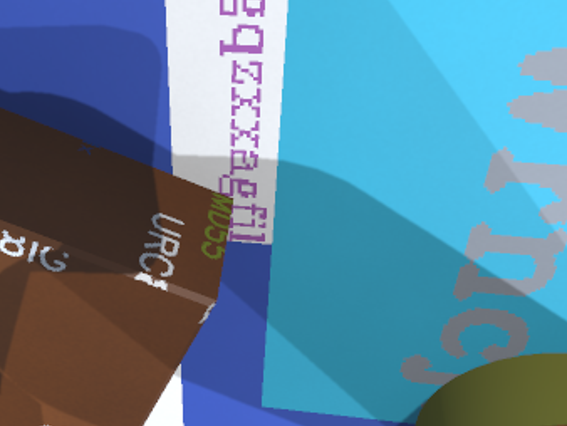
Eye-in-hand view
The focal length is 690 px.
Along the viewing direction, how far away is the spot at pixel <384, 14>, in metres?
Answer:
0.094 m.
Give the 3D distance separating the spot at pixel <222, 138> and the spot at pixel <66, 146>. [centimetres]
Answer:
2.5 cm.
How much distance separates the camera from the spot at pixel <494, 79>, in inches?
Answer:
3.9 in.
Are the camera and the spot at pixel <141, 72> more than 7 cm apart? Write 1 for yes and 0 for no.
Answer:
1
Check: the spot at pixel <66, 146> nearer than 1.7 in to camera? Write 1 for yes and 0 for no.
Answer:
0
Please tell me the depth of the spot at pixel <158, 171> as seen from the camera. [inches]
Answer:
4.4 in.
